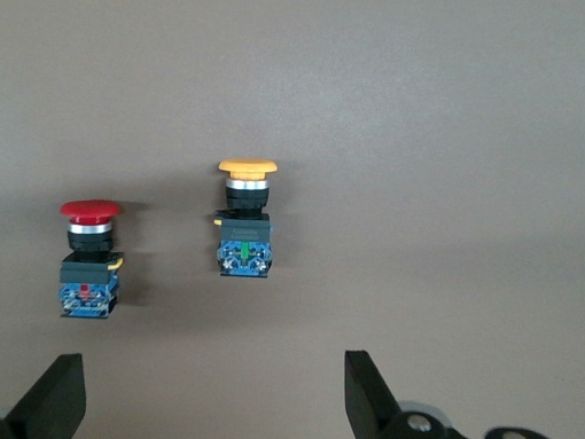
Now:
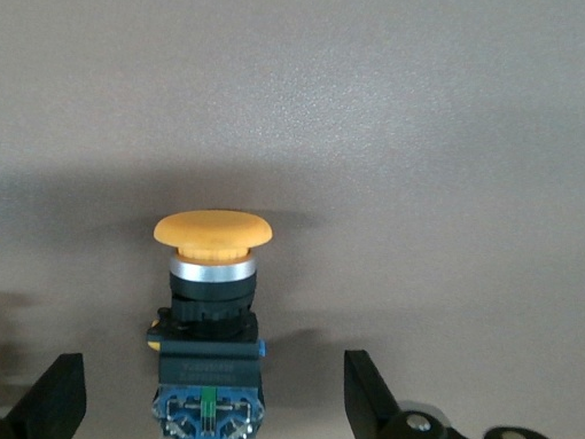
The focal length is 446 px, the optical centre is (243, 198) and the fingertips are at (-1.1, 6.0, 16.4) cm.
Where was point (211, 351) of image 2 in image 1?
[247, 225]
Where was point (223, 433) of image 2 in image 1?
[251, 267]
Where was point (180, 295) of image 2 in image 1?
[231, 196]
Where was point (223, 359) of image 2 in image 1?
[252, 228]
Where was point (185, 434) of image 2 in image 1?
[232, 267]
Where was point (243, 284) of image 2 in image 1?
[263, 192]
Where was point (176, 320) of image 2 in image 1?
[229, 207]
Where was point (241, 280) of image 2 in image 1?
[262, 189]
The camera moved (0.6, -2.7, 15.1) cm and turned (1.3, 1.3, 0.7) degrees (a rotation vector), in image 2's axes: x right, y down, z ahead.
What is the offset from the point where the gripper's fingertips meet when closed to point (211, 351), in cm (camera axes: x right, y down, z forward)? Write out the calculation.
In image 1: (247, 225)
Lens distortion: small
Without the rotation = (247, 225) rotated by (-1.3, -1.3, -0.7) degrees = (237, 235)
Shift in y = 235 - 351 = -116 px
Pixels from centre = 235 - 198 = 37 px
Depth = (focal length * move down - pixels from centre * move ahead) / shift = (446 * (-2.7) - 37 * 15.1) / (-116) = (-1204.2 - 558.7) / (-116) = -1762.9 / (-116) = 15.2 cm
Right of the camera = (x - centre x) * depth / focal length = (211 - 243) * 15.2 / 446 = -1.1 cm
Down from the camera = (y - centre y) * depth / focal length = (351 - 198) * 15.2 / 446 = 5.2 cm
Offset = (right, down, depth) - fingertips = (-1.1, 5.2, 15.2) - (-1.1, 6.0, 16.4) = (0.0, -0.8, -1.2) cm
Is that point where the fingertips would close? yes
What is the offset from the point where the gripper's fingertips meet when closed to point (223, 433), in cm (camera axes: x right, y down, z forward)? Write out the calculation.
In image 1: (251, 267)
Lens distortion: small
Without the rotation = (251, 267) rotated by (-1.3, -1.3, -0.7) degrees = (242, 277)
Shift in y = 277 - 433 = -156 px
Pixels from centre = 277 - 198 = 79 px
Depth = (focal length * move down - pixels from centre * move ahead) / shift = (446 * (-2.7) - 79 * 15.1) / (-156) = (-1204.2 - 1192.9) / (-156) = -2397.1 / (-156) = 15.4 cm
Right of the camera = (x - centre x) * depth / focal length = (223 - 243) * 15.4 / 446 = -0.7 cm
Down from the camera = (y - centre y) * depth / focal length = (433 - 198) * 15.4 / 446 = 8.1 cm
Offset = (right, down, depth) - fingertips = (-0.7, 8.1, 15.4) - (-1.1, 6.0, 16.4) = (0.4, 2.1, -1.0) cm
Is that point where the fingertips would close? no
